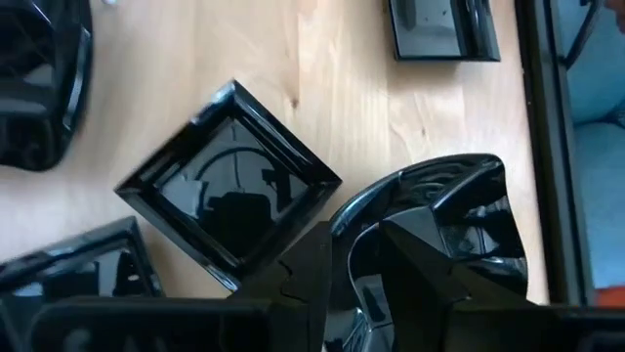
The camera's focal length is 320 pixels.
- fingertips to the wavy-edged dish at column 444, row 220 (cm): 4.5
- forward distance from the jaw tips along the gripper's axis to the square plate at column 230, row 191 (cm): 2.8
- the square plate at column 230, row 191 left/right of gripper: left
